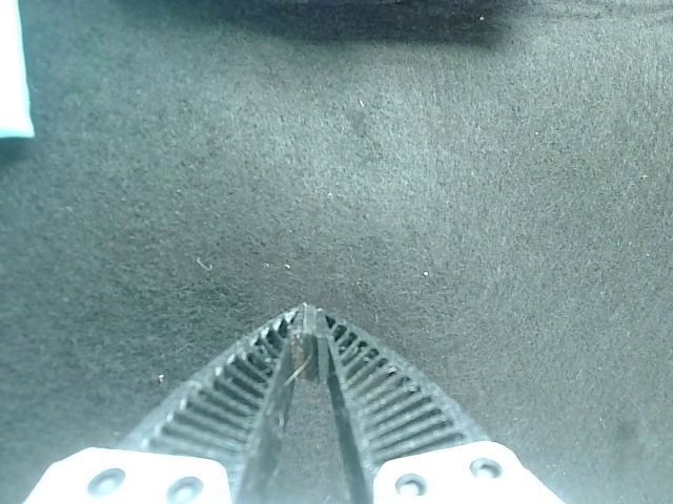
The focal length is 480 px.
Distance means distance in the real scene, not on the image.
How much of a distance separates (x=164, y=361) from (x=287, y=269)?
1.78 inches

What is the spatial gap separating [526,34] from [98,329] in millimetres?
194

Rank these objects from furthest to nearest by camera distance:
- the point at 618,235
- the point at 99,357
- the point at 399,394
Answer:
1. the point at 618,235
2. the point at 99,357
3. the point at 399,394

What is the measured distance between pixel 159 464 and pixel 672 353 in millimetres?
198

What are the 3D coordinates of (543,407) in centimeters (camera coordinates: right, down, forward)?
(7.5, 5.7, 16.9)

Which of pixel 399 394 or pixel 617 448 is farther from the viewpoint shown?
pixel 617 448

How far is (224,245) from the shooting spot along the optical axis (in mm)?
149

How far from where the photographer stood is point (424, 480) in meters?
0.07

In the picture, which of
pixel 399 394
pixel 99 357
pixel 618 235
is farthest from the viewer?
pixel 618 235

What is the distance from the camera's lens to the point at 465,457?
78 millimetres

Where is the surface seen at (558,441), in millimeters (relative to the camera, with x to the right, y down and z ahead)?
(80, 69, 168)

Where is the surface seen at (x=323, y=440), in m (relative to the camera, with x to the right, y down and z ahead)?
(-0.002, 0.060, 0.146)

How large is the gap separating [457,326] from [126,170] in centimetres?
11.9

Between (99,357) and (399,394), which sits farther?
(99,357)

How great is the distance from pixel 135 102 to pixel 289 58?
5.4 cm

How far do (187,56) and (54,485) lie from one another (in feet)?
0.43

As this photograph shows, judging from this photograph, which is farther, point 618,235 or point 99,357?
point 618,235

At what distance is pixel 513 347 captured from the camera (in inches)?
6.69

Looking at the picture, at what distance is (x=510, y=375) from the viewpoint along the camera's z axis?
16.8 cm

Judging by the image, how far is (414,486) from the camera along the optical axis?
0.07m

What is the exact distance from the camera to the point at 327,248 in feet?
0.52

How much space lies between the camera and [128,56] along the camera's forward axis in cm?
15.2

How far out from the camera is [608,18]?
0.700 ft
